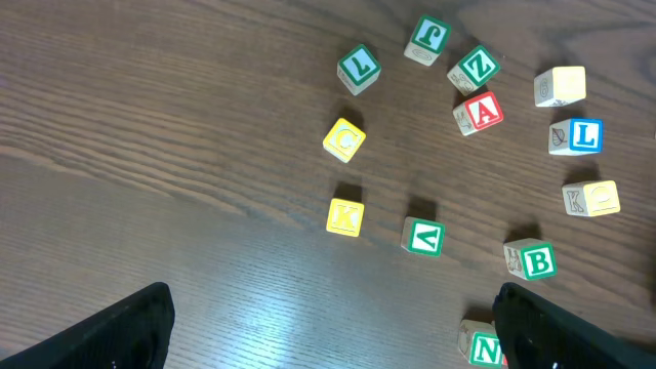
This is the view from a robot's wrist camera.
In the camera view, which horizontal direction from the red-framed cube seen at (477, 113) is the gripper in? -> left
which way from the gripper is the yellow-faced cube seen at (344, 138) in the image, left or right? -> right
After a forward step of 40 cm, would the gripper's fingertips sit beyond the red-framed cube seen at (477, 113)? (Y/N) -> Y.
